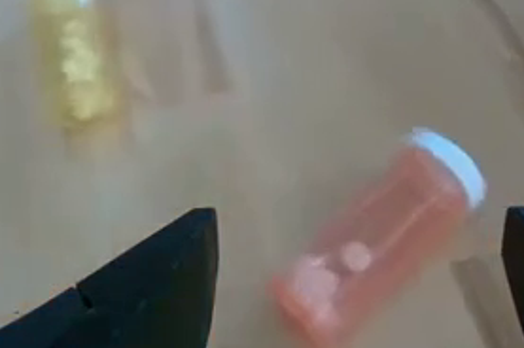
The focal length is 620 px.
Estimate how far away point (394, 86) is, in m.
0.210
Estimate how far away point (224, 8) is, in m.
0.232
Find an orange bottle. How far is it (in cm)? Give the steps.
Location: (386, 233)
Edges: (295, 328), (464, 151)
Apparent size = √((464 − 295)² + (328 − 151)²) = 245 px
Physical size ≈ 6.6 cm
Depth = focal length × physical size / apparent size = 620 × 6.6 / 245 = 16.7 cm
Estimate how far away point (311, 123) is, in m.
0.202
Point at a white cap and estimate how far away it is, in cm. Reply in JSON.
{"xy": [462, 169], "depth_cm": 16.6}
